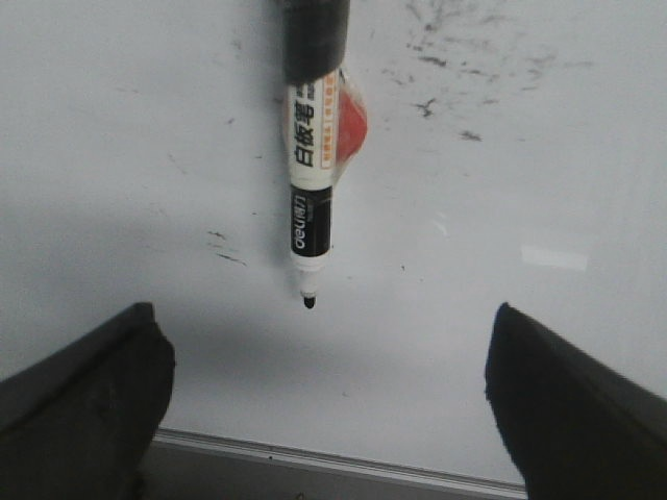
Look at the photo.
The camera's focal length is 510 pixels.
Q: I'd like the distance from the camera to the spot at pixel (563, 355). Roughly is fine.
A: Roughly 9 cm.
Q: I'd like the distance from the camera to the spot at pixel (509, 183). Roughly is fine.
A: Roughly 19 cm.
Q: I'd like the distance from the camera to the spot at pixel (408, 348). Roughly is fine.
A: Roughly 25 cm.
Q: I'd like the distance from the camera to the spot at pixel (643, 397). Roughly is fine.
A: Roughly 8 cm.
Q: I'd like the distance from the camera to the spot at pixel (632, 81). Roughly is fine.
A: Roughly 17 cm.
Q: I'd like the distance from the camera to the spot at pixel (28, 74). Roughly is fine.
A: Roughly 18 cm.
